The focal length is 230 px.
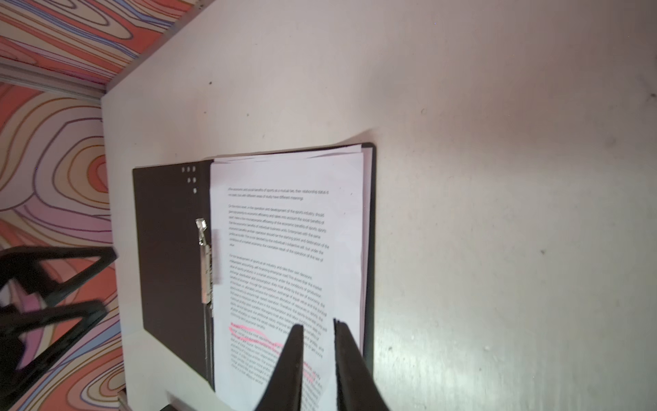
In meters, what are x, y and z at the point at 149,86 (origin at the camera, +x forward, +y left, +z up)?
(0.402, 0.293, 0.193)

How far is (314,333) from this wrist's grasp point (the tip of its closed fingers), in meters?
0.148

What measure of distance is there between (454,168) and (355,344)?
130mm

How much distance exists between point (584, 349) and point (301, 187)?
21.1cm

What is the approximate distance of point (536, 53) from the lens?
0.131 metres

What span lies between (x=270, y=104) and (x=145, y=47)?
0.371 metres

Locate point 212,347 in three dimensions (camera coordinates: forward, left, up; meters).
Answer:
(0.333, 0.151, -0.194)

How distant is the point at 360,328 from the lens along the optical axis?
198 mm

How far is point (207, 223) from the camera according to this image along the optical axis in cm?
32.2

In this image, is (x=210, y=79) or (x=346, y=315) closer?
(x=346, y=315)

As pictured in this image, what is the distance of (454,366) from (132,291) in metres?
0.613

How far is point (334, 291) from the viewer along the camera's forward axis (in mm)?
208

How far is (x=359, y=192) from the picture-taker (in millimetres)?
187

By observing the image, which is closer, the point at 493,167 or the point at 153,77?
the point at 493,167

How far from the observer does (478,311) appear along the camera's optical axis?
153mm

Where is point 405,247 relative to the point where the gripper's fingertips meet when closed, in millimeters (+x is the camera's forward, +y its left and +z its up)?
(82, -69, 19)

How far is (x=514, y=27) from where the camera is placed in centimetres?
13.5

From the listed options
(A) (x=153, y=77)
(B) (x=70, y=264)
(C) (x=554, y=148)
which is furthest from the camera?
(B) (x=70, y=264)

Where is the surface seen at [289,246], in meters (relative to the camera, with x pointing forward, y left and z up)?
(0.243, 0.029, -0.042)

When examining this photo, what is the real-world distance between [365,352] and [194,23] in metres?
0.426

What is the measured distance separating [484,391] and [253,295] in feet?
0.740

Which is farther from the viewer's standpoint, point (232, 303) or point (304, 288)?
point (232, 303)

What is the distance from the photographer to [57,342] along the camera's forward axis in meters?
0.182

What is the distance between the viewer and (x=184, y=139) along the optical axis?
0.348 meters

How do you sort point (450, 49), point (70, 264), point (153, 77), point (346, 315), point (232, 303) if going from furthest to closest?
point (70, 264) > point (153, 77) > point (232, 303) > point (346, 315) > point (450, 49)

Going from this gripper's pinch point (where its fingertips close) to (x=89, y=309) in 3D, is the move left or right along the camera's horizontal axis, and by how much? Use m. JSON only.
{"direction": "left", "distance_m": 0.189}

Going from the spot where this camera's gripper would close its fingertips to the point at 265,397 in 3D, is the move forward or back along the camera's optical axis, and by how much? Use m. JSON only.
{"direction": "back", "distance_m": 0.034}
